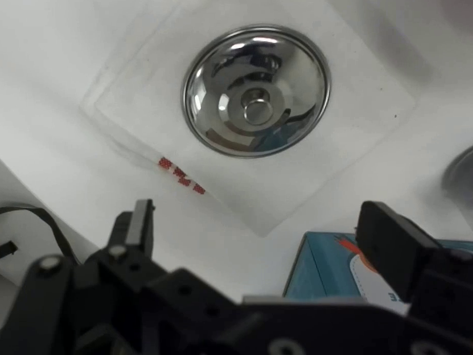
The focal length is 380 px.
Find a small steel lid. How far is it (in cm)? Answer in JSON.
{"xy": [256, 79], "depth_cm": 23.1}
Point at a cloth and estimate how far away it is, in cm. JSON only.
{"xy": [263, 186], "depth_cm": 28.8}
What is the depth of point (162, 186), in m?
0.308
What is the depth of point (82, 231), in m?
0.347
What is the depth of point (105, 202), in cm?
32.4
